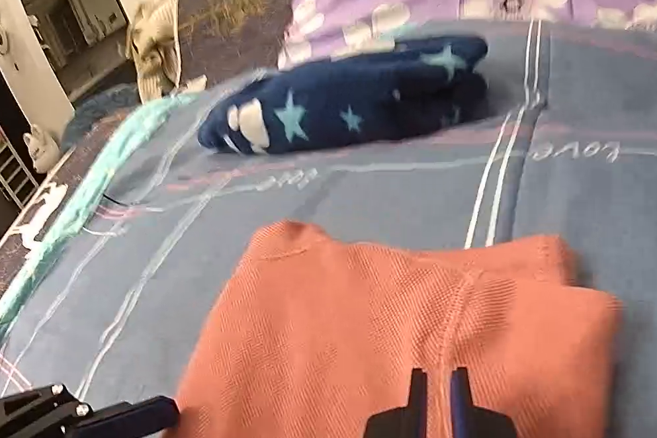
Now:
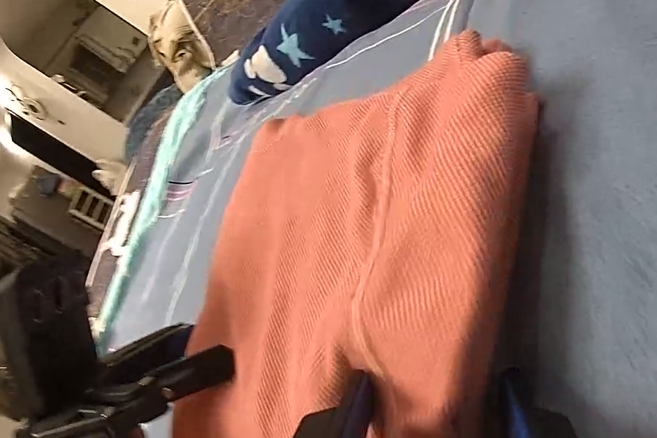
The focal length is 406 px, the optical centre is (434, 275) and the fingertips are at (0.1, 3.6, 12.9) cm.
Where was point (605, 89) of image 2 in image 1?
out of view
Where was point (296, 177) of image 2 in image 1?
[323, 310]
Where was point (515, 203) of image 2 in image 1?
out of view
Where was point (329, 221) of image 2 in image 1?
[368, 384]
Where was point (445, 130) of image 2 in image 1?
[530, 346]
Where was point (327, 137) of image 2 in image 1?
[369, 282]
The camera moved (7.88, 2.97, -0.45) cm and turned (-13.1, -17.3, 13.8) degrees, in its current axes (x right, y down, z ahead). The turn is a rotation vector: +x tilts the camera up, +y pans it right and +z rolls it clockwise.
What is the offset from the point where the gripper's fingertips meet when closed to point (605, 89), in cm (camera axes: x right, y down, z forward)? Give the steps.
Match in image 1: out of view, so can't triangulate
Estimated depth ≈ 12.5 cm
Right of the camera ≈ 6.1 cm
Down from the camera ≈ -6.7 cm
Offset = (right, down, depth) - fingertips = (6.1, -6.7, 12.5) - (0.1, 3.6, 12.9) = (6.0, -10.3, -0.4) cm
Would closing now pinch that exact spot? no
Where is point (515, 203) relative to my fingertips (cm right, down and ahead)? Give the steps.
Match in image 1: out of view, so can't triangulate
Estimated depth ≈ 12.1 cm
Right of the camera = (x - centre x) * depth / focal length = (515 - 434) * 12.1 / 406 = 2.4 cm
Down from the camera = (y - centre y) * depth / focal length = (203 - 275) * 12.1 / 406 = -2.1 cm
Offset = (right, down, depth) - fingertips = (2.4, -2.1, 12.1) - (0.1, 3.6, 12.9) = (2.3, -5.7, -0.8) cm
Would closing now pinch that exact spot? no
